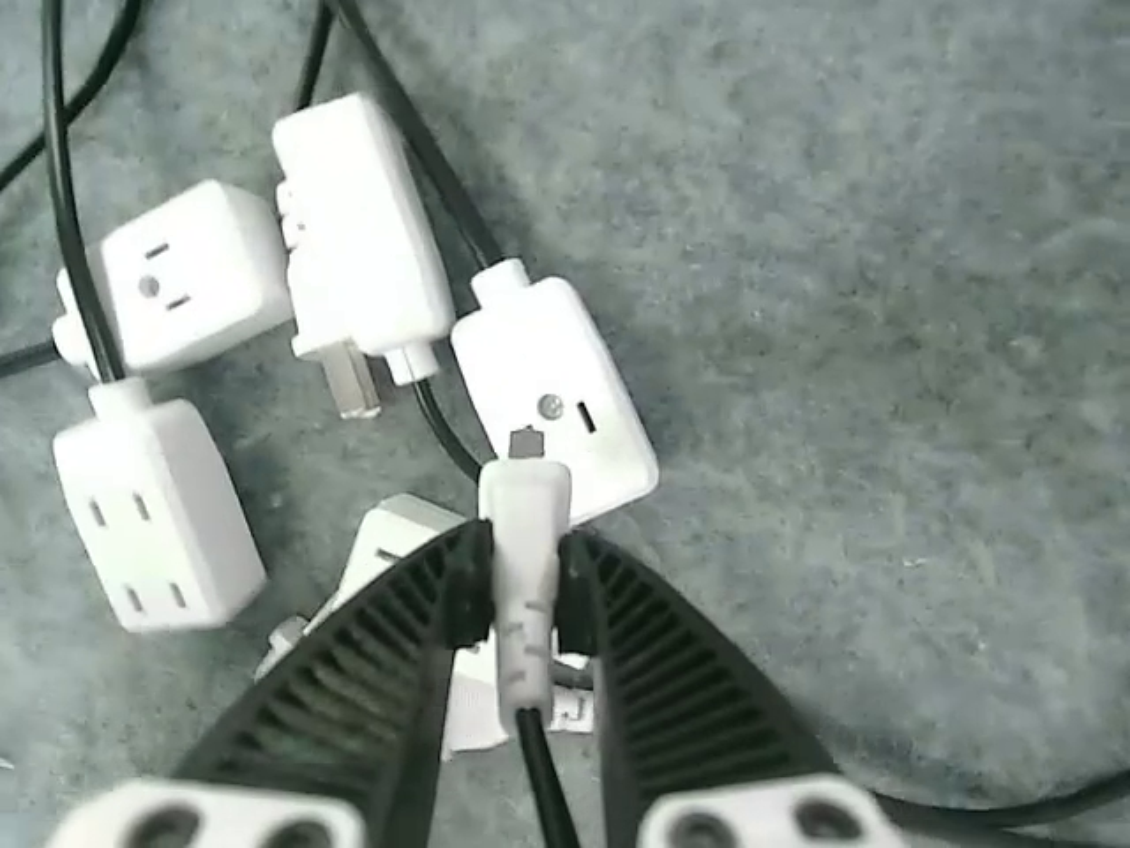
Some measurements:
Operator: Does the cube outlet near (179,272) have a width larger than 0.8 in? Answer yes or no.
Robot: yes
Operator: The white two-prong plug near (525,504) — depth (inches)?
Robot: 5.3 in
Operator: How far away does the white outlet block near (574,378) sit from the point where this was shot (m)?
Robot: 0.171 m
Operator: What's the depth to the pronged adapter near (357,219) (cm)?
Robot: 16.9 cm
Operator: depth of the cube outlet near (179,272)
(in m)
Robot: 0.183 m
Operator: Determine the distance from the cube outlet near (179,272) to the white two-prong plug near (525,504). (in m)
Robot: 0.107 m
